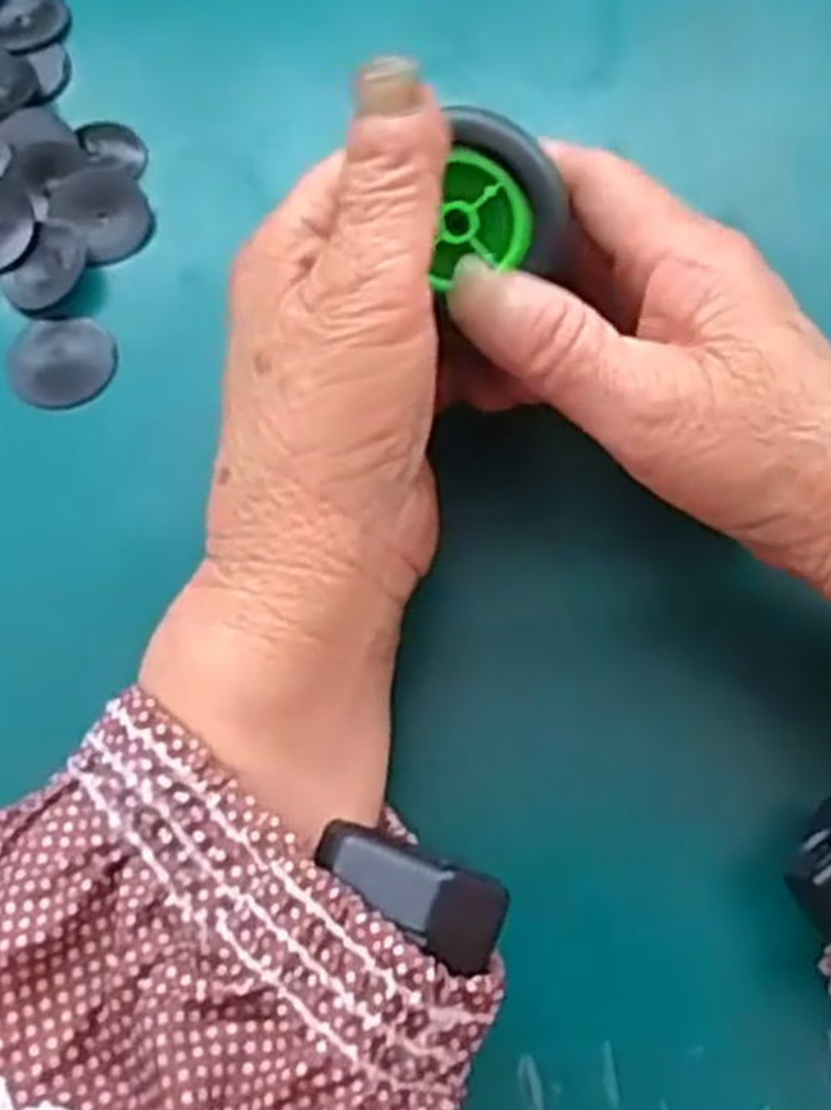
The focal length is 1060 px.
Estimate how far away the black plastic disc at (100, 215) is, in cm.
31.3
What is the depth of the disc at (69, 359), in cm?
29.5
